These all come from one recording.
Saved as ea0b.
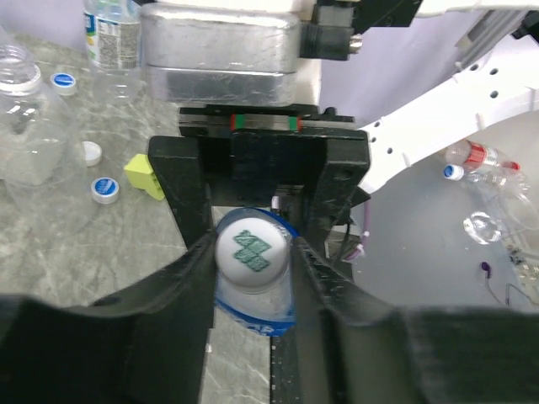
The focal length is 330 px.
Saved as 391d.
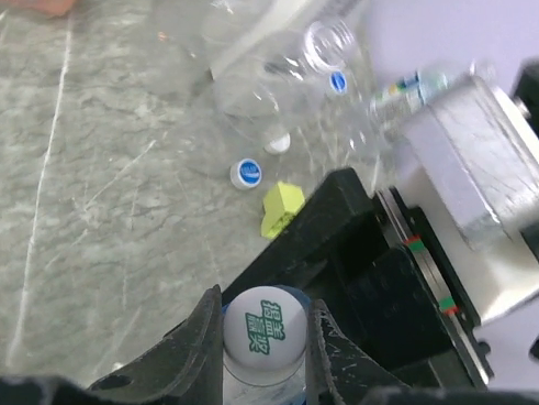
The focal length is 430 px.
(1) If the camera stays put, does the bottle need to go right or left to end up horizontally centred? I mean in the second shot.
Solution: left
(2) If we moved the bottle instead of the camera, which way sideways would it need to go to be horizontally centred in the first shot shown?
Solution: right
